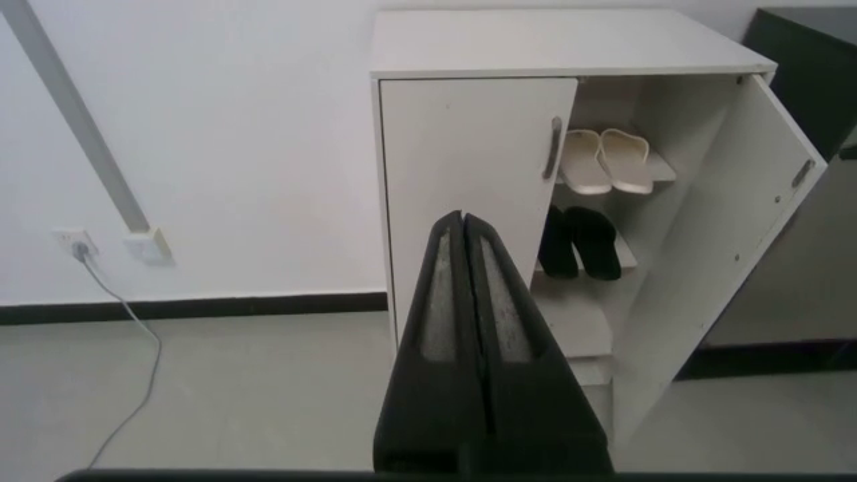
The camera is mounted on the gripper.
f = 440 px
The vertical direction in the picture that takes the black slipper to the small metal handle is up.
the black slipper is the destination; in depth from the camera, the small metal handle goes farther
